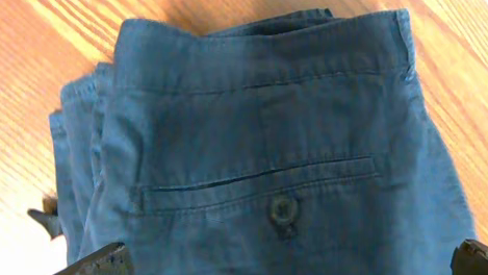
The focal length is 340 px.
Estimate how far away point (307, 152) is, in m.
0.20
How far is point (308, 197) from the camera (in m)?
0.20
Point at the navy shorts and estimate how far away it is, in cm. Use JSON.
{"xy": [253, 159], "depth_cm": 19.4}
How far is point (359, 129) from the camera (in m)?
0.22
